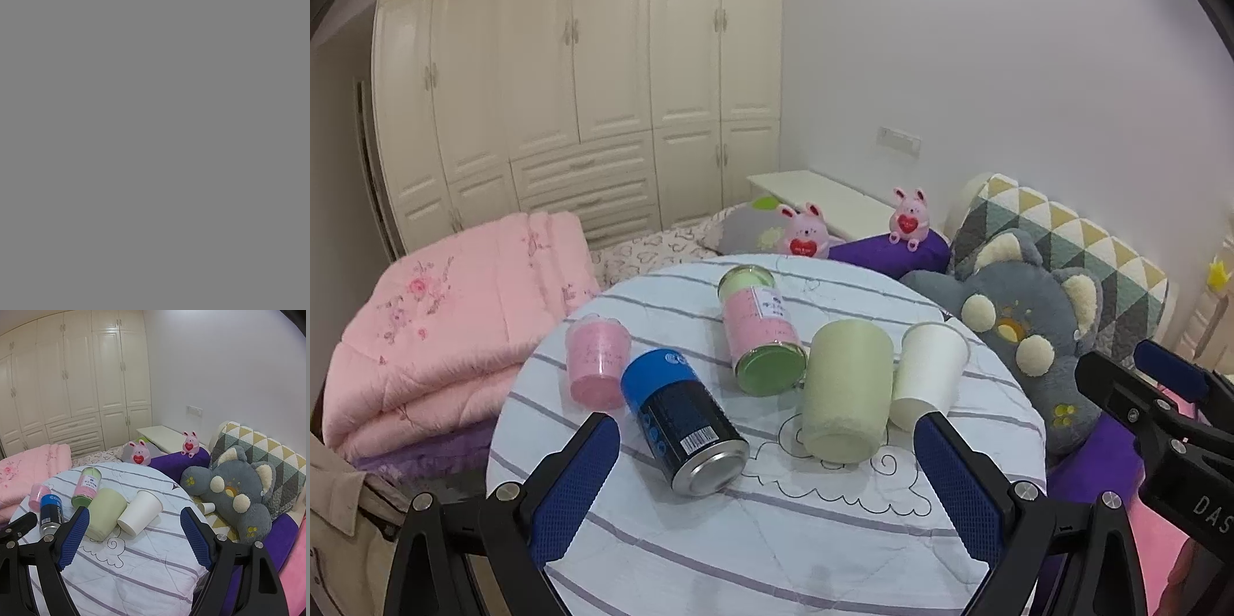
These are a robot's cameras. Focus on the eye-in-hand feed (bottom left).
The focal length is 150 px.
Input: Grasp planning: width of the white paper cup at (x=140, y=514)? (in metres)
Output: Something like 0.060 m.
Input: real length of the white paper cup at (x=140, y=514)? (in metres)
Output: Probably 0.100 m.
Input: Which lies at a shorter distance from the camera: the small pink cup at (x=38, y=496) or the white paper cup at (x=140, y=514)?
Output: Closer: the white paper cup
